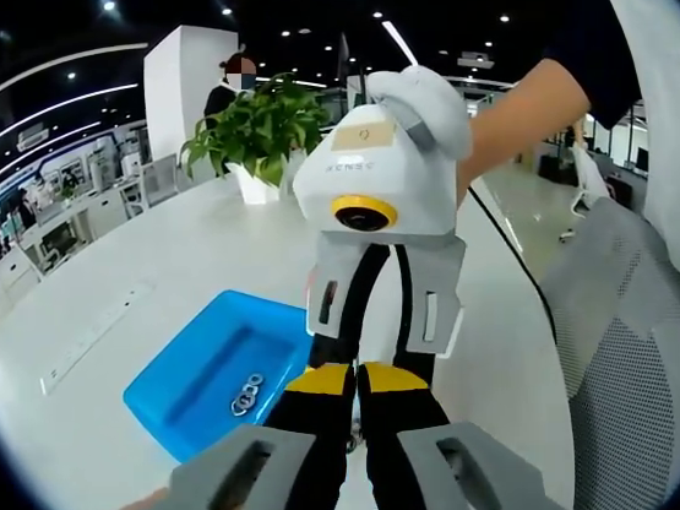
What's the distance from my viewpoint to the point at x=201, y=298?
0.332 m.

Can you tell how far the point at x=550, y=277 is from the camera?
0.278 m.

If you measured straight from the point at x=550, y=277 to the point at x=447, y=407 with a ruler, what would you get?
0.252 m.

